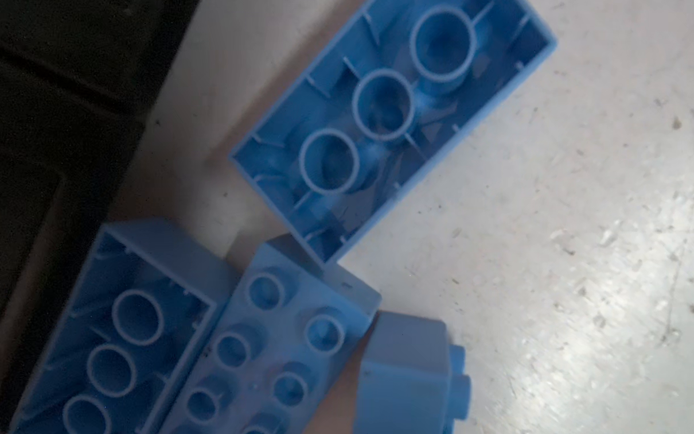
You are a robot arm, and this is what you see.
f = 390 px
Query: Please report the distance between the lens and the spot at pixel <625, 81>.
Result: 0.090m
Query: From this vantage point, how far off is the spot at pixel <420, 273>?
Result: 0.105m
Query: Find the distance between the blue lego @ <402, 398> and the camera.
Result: 0.076m
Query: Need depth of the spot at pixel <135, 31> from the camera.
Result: 0.080m
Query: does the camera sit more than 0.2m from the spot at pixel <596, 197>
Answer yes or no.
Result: no
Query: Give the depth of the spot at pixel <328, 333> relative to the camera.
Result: 0.091m
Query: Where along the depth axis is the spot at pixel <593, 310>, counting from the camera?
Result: 0.095m
